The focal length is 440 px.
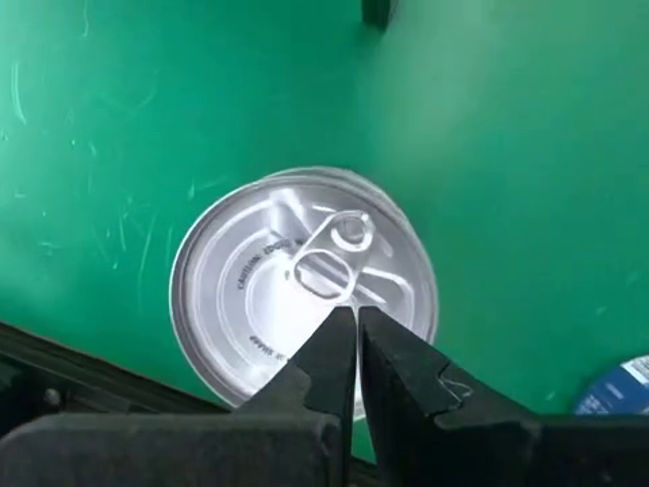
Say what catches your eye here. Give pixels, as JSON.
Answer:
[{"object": "silver tin", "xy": [302, 282]}]

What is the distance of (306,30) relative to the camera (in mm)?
180

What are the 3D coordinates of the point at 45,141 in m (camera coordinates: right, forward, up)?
(-0.130, 0.201, 0.048)

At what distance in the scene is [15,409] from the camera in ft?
0.650

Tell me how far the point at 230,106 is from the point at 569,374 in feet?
0.645

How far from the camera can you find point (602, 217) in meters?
0.186

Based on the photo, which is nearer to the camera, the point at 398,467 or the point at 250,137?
the point at 398,467

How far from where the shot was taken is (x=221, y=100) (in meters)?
0.189

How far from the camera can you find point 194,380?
224 millimetres

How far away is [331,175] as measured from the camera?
0.621 ft

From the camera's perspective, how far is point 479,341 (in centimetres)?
20.4

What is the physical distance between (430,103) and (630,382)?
14.5 cm

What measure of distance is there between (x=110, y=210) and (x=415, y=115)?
0.147 m

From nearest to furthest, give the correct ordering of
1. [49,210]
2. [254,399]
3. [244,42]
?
[254,399] < [244,42] < [49,210]

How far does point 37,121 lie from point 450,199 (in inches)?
7.54

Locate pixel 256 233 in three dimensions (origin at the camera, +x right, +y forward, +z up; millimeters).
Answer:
(-22, 144, 3)

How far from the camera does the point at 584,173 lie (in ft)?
0.600

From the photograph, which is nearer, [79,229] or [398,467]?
[398,467]
